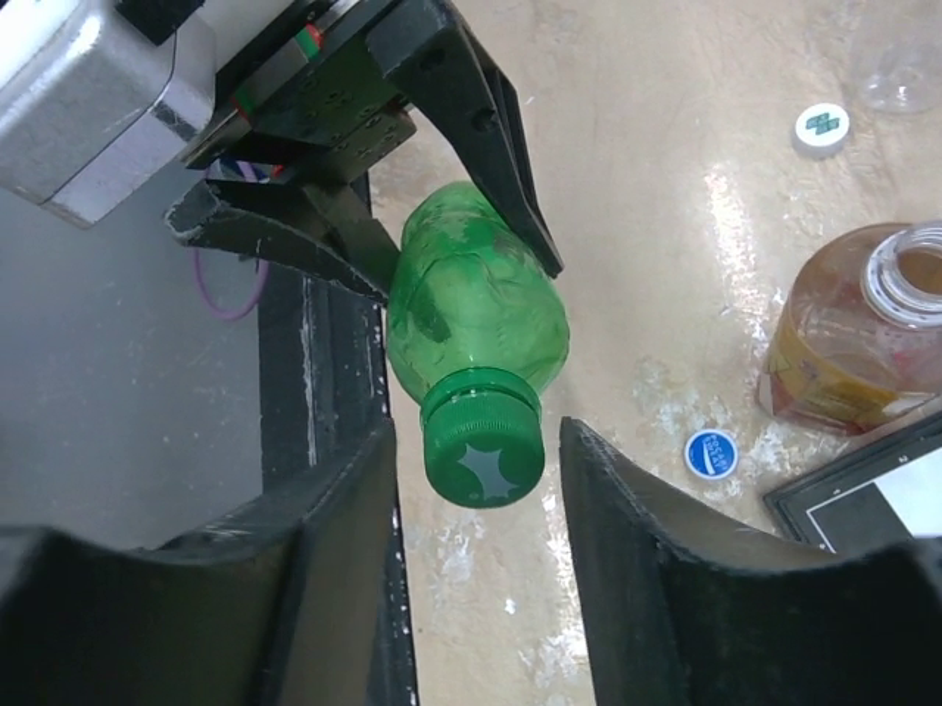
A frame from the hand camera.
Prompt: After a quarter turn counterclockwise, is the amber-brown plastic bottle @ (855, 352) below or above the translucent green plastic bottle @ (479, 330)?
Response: above

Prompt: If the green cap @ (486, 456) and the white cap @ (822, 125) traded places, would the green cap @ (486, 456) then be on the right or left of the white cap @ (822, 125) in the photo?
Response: right

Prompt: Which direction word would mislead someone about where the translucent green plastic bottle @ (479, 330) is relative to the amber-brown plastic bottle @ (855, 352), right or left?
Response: right

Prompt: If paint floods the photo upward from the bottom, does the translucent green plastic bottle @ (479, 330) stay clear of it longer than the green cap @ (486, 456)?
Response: yes

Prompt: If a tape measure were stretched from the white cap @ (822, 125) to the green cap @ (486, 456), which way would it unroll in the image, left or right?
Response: left

